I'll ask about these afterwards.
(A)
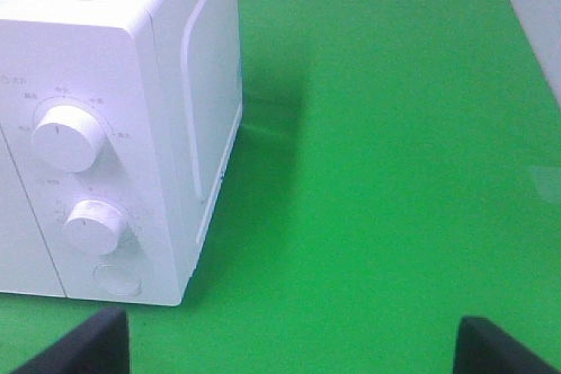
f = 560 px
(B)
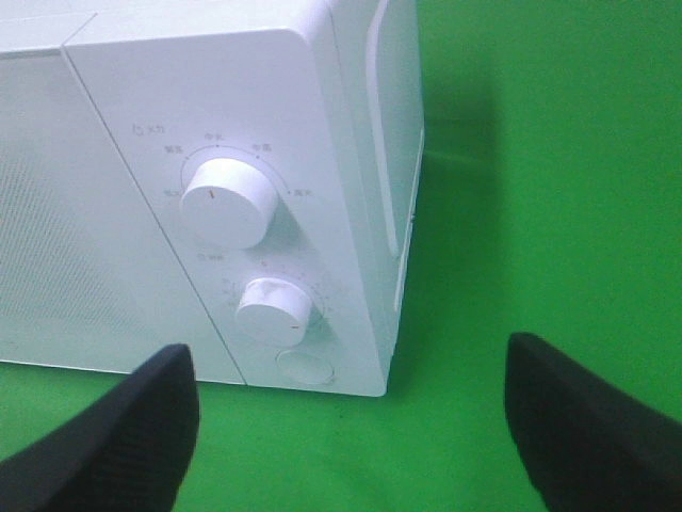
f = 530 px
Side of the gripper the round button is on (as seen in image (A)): left
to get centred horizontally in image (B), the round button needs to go right.
